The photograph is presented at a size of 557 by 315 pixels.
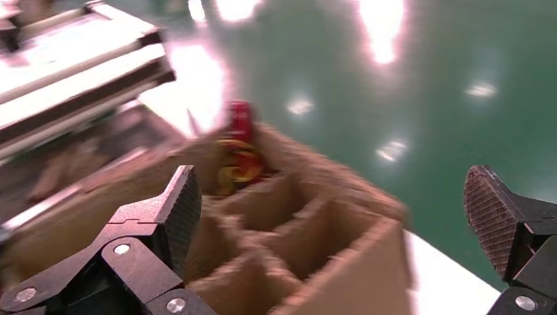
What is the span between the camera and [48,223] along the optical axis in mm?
436

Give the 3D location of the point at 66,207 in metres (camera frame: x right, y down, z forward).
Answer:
(-0.220, 0.052, 0.444)

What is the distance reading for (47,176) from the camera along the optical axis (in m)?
1.559

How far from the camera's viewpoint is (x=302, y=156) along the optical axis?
430 millimetres

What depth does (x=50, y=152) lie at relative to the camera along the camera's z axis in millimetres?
1707

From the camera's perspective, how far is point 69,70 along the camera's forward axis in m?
1.073

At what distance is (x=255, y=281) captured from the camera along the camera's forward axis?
1.225 ft

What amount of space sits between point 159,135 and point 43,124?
1.952 feet

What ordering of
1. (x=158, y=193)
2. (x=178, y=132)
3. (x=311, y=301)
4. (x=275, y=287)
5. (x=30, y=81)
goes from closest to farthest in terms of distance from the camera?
(x=311, y=301), (x=275, y=287), (x=158, y=193), (x=30, y=81), (x=178, y=132)

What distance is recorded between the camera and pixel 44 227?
43.5 centimetres

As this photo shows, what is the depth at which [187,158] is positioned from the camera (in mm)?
493

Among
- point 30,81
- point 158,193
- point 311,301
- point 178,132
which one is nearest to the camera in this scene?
point 311,301

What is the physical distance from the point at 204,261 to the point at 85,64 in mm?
829

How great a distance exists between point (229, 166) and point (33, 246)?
0.217 meters

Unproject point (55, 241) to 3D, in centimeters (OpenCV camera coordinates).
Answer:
(-23.1, 8.7, 44.3)

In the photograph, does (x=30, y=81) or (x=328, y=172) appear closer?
(x=328, y=172)

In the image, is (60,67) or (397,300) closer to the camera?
(397,300)

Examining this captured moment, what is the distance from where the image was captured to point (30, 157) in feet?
5.588

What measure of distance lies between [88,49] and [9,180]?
727mm

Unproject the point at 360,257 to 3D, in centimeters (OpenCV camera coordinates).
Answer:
(6.3, 7.7, 31.7)

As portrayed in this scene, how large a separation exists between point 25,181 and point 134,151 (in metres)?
0.407

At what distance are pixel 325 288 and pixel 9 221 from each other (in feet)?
4.651

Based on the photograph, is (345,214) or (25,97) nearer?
(345,214)
